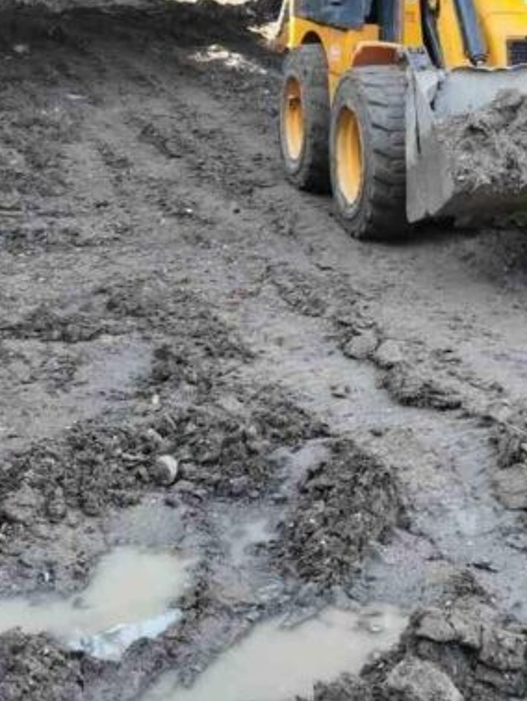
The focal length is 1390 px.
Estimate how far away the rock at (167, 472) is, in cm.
493.4
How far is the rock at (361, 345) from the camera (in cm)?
618.4
